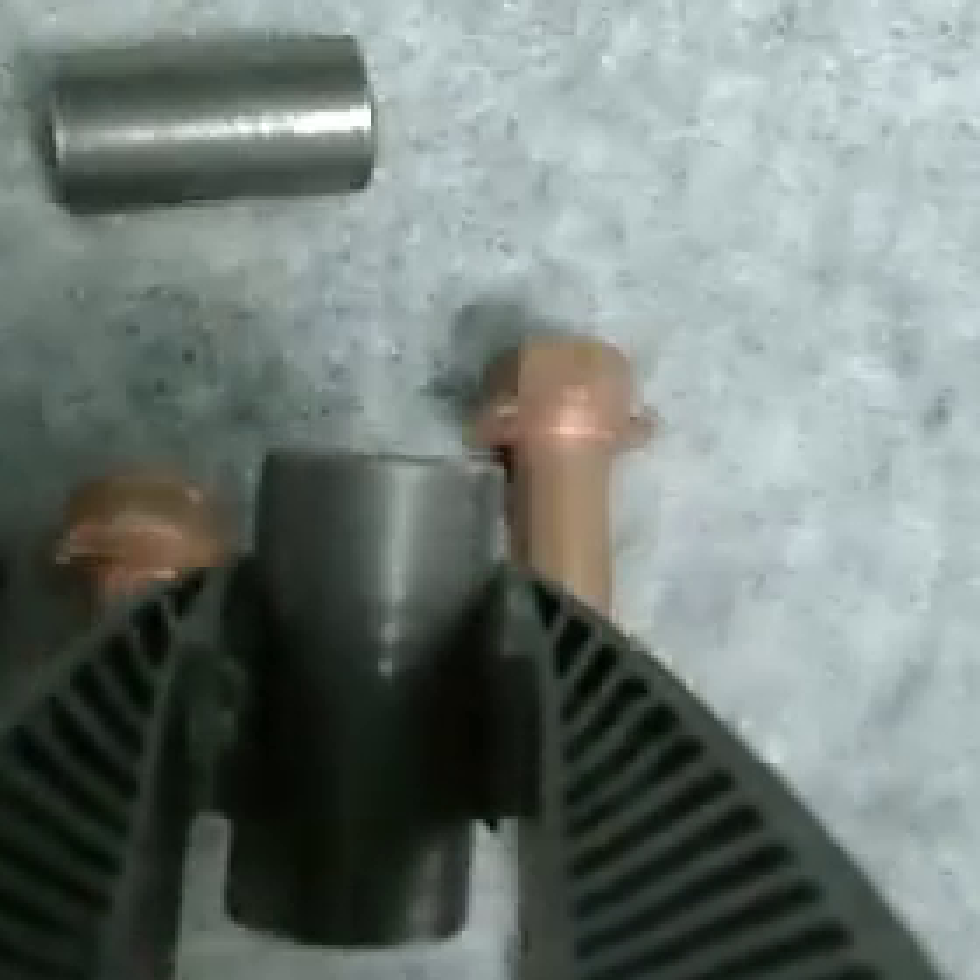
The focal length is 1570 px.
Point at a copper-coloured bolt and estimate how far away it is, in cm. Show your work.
Location: (138, 526)
Edges: (57, 560), (210, 501)
Size in the image = √((210 - 57)² + (560 - 501)²) = 164 px
Actual size ≈ 1.5 cm
Distance = focal length × actual size / size in the image = 1570 × 1.5 / 164 = 14.4 cm
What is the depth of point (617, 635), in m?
0.12
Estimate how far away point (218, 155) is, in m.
0.17
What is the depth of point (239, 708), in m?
0.12
